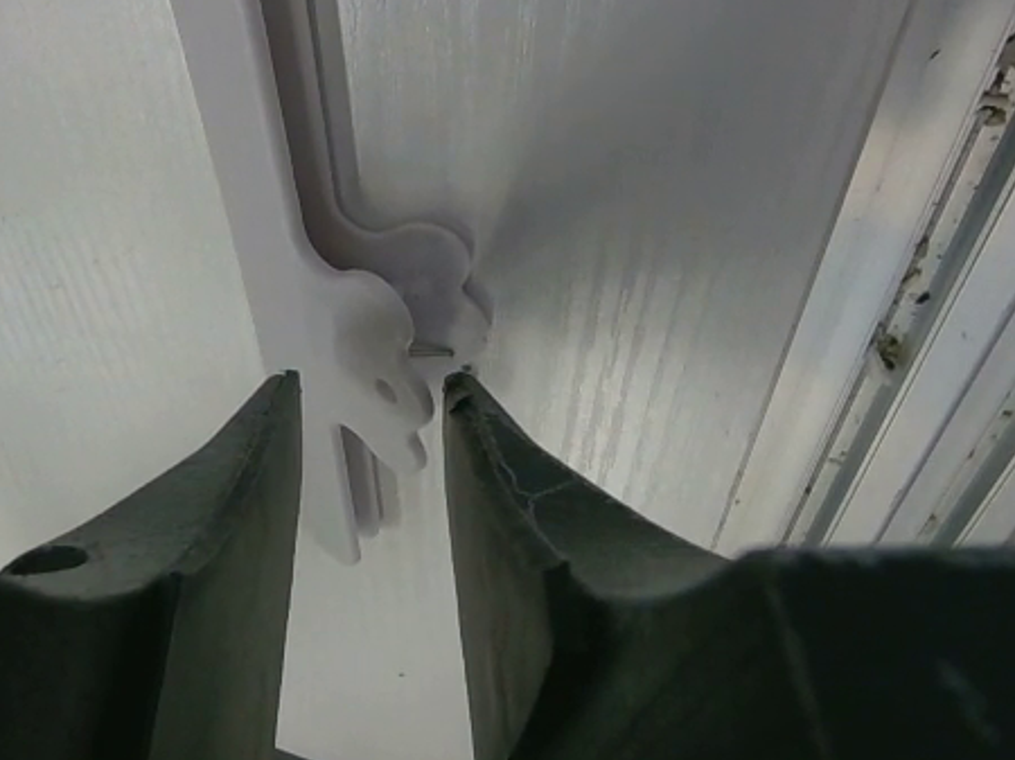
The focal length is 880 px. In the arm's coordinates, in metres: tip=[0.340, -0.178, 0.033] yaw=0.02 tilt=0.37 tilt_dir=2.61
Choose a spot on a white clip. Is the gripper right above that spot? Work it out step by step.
White clip: pixel (341, 321)
Where the gripper would land: (378, 377)
Offset right in the picture ~ -0.008 m
Offset up in the picture ~ 0.009 m
Picture right, in the arm's axes = (cos(yaw), sin(yaw)) = (cos(0.02), sin(0.02)) = (1.000, 0.020)
Picture up, in the arm's axes = (-sin(yaw), cos(yaw)) = (-0.020, 1.000)
Move = offset right * picture right + offset up * picture up = -0.008 * (1.000, 0.020) + 0.009 * (-0.020, 1.000) = (-0.008, 0.009) m
New position = tip + move = (0.340, -0.178) + (-0.008, 0.009) = (0.332, -0.169) m
Distance to move = sqrt((-0.008)**2 + 0.009**2) = 0.012 m
Lined up (within 0.02 m)? 0.012 < 0.02, so yes
